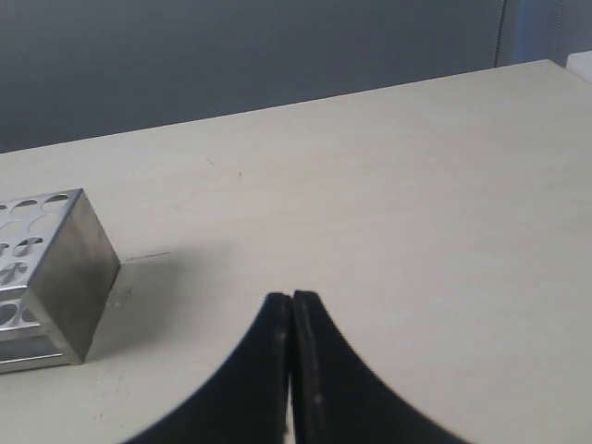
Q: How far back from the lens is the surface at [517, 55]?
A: 849 millimetres.
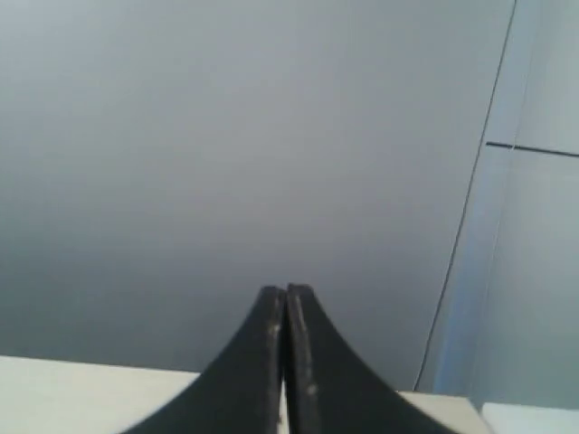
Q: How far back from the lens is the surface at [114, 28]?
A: 833 millimetres.
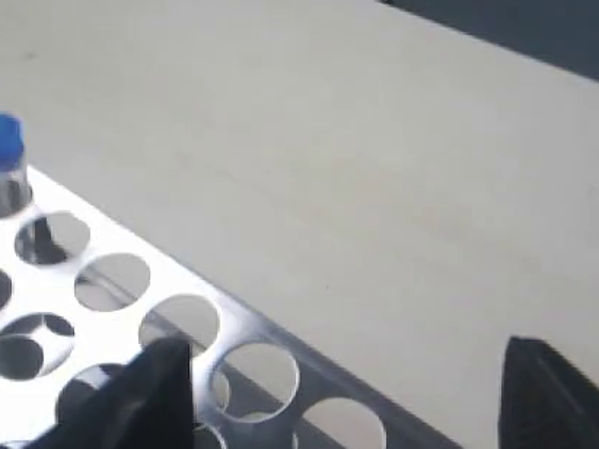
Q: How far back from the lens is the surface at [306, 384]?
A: 179 millimetres.
